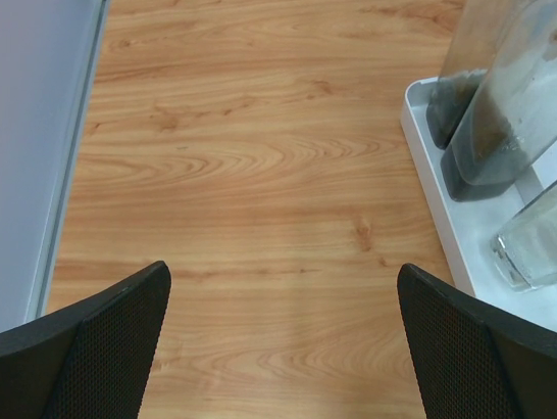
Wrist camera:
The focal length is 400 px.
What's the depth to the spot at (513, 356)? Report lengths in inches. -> Maybe 2.9 inches.
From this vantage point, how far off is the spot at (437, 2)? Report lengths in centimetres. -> The camera is 47.7 centimetres from the spot at (437, 2).
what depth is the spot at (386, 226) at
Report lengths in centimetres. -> I'd estimate 38.6 centimetres.
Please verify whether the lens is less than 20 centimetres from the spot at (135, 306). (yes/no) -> Yes.
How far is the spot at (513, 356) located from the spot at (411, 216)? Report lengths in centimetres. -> Estimated: 32.6 centimetres.
